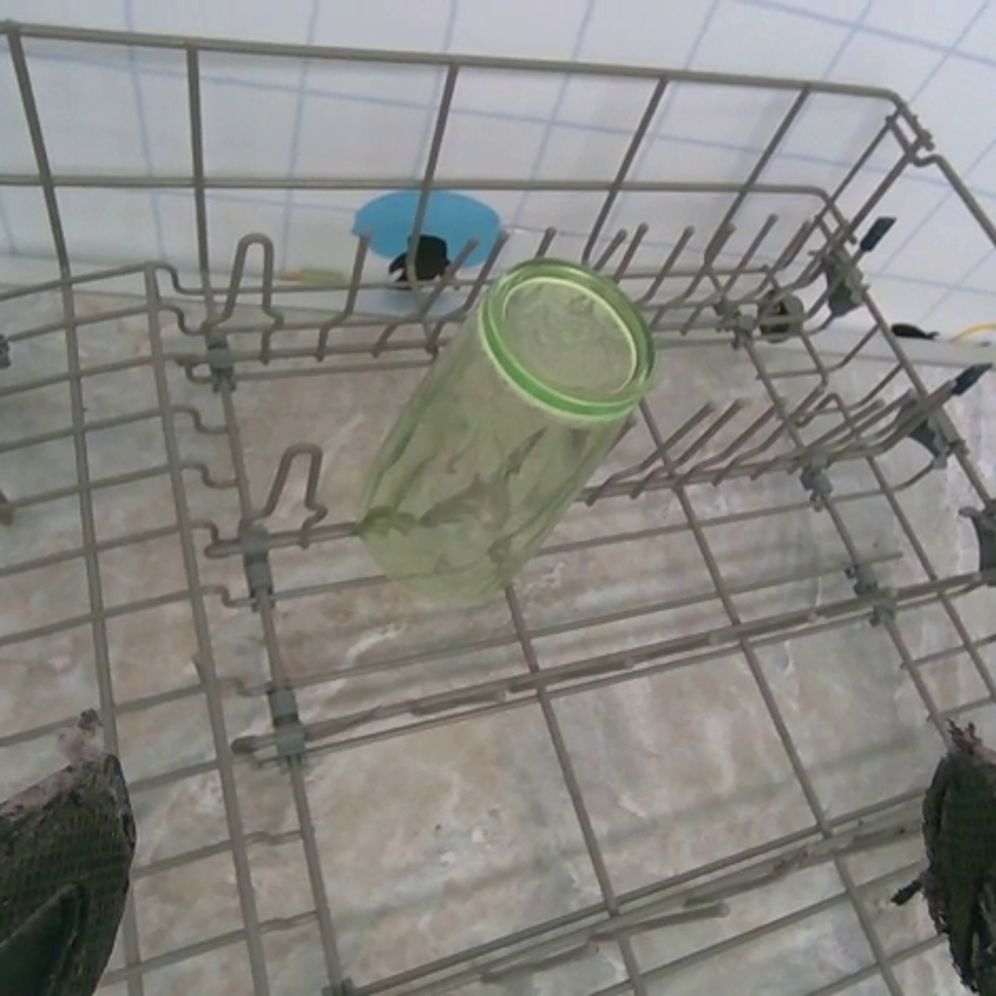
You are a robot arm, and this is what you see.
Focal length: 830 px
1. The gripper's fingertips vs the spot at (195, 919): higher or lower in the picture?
higher
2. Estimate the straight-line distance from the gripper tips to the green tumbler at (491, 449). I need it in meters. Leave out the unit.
0.20
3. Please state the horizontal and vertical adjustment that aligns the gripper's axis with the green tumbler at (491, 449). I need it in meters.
0.01 left / 0.04 down
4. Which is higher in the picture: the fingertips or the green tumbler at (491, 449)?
the green tumbler at (491, 449)
